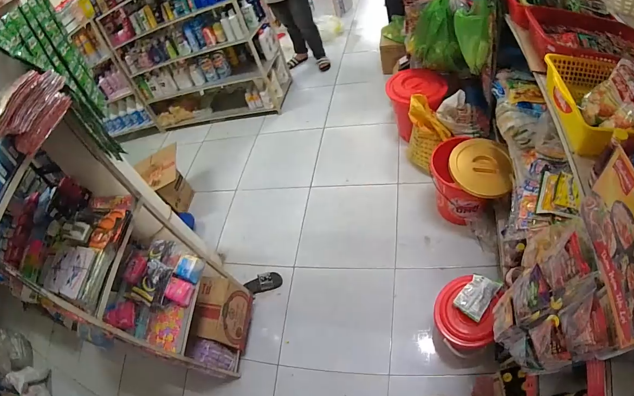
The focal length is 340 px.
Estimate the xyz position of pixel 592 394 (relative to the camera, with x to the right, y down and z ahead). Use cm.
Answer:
(44.4, 34.0, 34.3)

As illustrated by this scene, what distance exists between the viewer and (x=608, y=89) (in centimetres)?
54.5

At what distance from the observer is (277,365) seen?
139.0 centimetres

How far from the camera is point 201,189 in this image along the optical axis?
83.26 inches

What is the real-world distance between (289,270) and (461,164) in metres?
0.96

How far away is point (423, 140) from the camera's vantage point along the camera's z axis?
1.62m

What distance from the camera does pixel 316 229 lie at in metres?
1.76

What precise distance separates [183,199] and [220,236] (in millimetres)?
385

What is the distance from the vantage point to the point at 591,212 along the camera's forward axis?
0.39 metres

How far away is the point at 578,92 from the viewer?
66.4 centimetres

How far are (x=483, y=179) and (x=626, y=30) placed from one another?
0.90 m

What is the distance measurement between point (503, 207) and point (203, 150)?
1.99 meters

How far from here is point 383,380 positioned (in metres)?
1.24

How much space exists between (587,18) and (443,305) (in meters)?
1.15

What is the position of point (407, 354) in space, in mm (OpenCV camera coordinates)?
(367, 668, 1278)

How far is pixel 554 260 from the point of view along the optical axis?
0.49 metres

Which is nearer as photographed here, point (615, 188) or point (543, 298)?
point (615, 188)

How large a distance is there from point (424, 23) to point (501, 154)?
2.570 feet

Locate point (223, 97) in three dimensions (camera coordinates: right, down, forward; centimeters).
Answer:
(-80.0, -82.7, 265.0)
